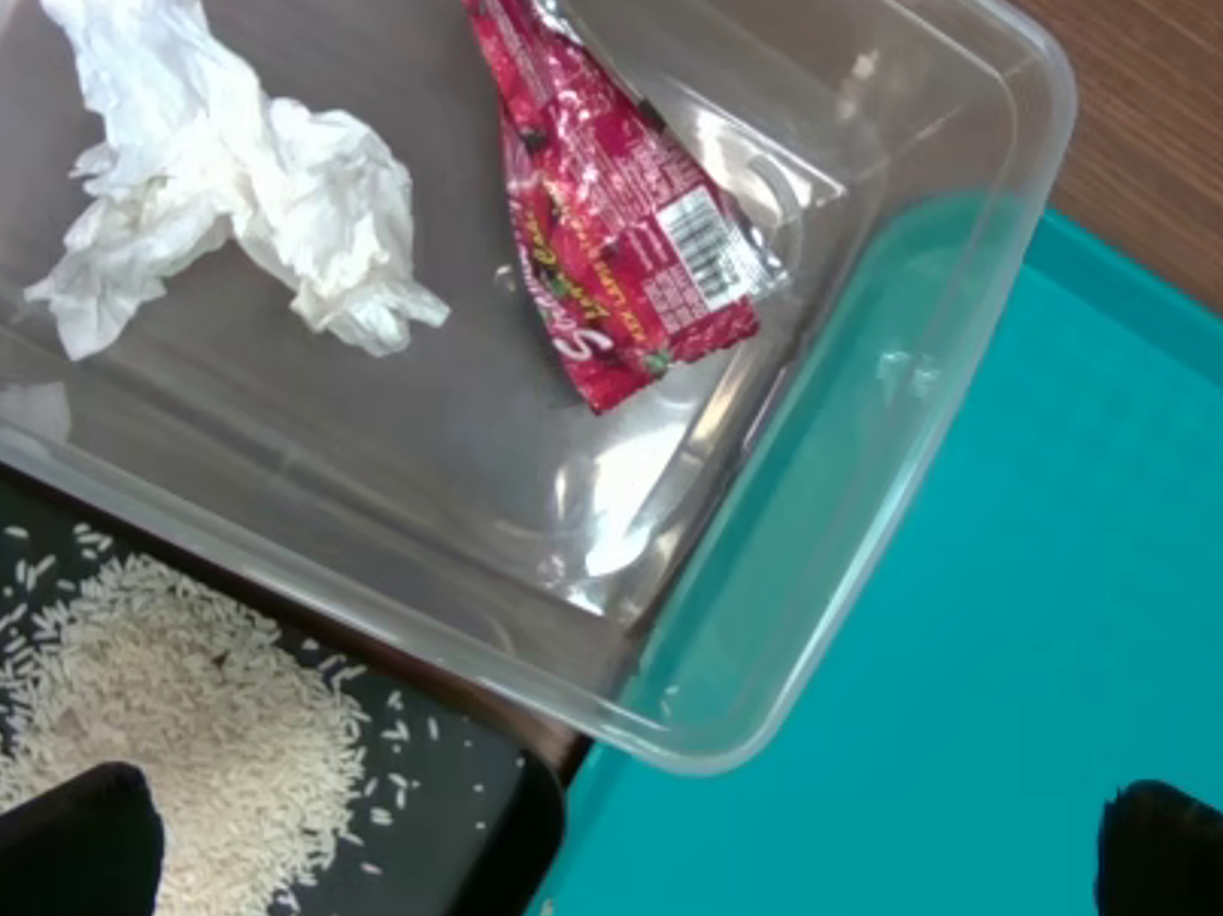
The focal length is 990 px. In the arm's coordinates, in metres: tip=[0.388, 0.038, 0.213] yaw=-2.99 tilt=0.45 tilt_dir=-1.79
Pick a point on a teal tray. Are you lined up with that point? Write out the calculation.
Teal tray: pixel (1200, 596)
Going straight down, the gripper lands at: (510, 553)
Error right in the image: about 0.245 m
Error up in the image: about -0.018 m
Image right, in the arm's axes = (cos(yaw), sin(yaw)) = (cos(-2.99), sin(-2.99)) = (-0.989, -0.151)
Image up, in the arm's axes = (-sin(yaw), cos(yaw)) = (0.151, -0.989)
Move = error right * image right + error up * image up = 0.245 * (-0.989, -0.151) + (-0.018) * (0.151, -0.989) = (-0.245, -0.019) m
Goal = tip + move = (0.388, 0.038) + (-0.245, -0.019) = (0.143, 0.019) m
Distance to move = sqrt((-0.245)^2 + (-0.019)^2) = 0.246 m
Lined up (within 0.02 m)? 0.246 >= 0.02, so no
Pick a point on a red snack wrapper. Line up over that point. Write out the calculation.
Red snack wrapper: pixel (647, 268)
Going straight down, the gripper lands at: (510, 553)
Error right in the image: about 0.037 m
Error up in the image: about 0.085 m
Image right, in the arm's axes = (cos(yaw), sin(yaw)) = (cos(-2.99), sin(-2.99)) = (-0.989, -0.151)
Image up, in the arm's axes = (-sin(yaw), cos(yaw)) = (0.151, -0.989)
Move = error right * image right + error up * image up = 0.037 * (-0.989, -0.151) + 0.085 * (0.151, -0.989) = (-0.024, -0.090) m
Goal = tip + move = (0.388, 0.038) + (-0.024, -0.090) = (0.364, -0.052) m
Distance to move = sqrt((-0.024)^2 + (-0.090)^2) = 0.093 m
Already lined up (within 0.02 m)? 0.093 >= 0.02, so no
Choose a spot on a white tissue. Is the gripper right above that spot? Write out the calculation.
White tissue: pixel (216, 165)
Going straight down, the gripper lands at: (510, 553)
Error right in the image: about -0.075 m
Error up in the image: about 0.104 m
Image right, in the arm's axes = (cos(yaw), sin(yaw)) = (cos(-2.99), sin(-2.99)) = (-0.989, -0.151)
Image up, in the arm's axes = (-sin(yaw), cos(yaw)) = (0.151, -0.989)
Move = error right * image right + error up * image up = -0.075 * (-0.989, -0.151) + 0.104 * (0.151, -0.989) = (0.090, -0.092) m
Goal = tip + move = (0.388, 0.038) + (0.090, -0.092) = (0.478, -0.054) m
Distance to move = sqrt(0.090^2 + (-0.092)^2) = 0.129 m
Lined up (within 0.02 m)? 0.129 >= 0.02, so no
